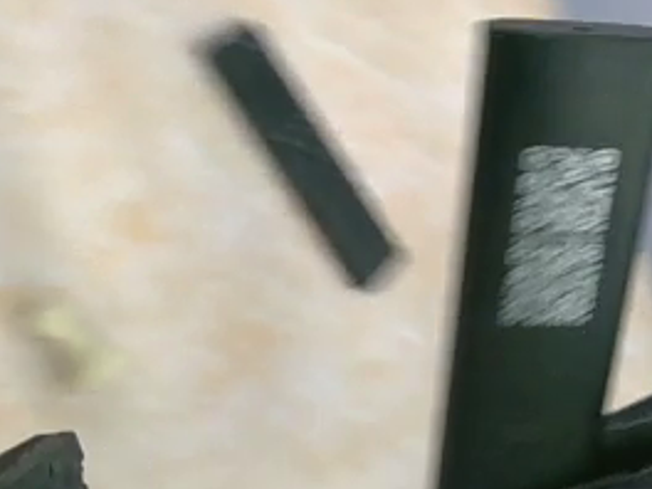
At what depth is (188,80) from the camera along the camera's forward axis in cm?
54.1

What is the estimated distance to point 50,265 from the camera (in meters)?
0.46

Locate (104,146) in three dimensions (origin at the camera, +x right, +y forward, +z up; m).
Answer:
(-0.100, 0.495, 0.043)

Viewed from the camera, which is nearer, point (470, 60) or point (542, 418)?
point (542, 418)

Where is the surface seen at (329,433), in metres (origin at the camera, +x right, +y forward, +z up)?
(0.002, 0.535, -0.096)

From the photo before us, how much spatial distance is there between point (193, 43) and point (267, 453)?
208 millimetres

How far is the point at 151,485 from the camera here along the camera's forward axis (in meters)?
0.46

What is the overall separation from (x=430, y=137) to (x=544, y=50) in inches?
17.98

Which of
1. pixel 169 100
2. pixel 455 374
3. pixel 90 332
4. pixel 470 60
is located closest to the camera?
pixel 455 374

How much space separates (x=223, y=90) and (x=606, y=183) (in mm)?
361

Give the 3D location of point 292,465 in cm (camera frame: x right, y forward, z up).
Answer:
(-1.6, 51.3, -10.8)

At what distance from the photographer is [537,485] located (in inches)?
9.97

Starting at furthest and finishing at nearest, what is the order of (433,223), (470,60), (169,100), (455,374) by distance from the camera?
(470,60)
(433,223)
(169,100)
(455,374)

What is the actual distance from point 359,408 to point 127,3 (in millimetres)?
231

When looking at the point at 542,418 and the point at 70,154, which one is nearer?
the point at 542,418

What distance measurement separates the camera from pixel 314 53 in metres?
0.61

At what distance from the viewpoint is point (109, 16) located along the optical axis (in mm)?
520

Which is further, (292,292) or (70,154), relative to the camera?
(292,292)

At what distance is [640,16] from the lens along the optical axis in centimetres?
82.2

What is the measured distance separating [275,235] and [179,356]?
91 mm

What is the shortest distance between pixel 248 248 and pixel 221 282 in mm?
27

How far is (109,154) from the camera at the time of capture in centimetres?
49.5

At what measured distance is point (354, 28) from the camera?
0.64 m
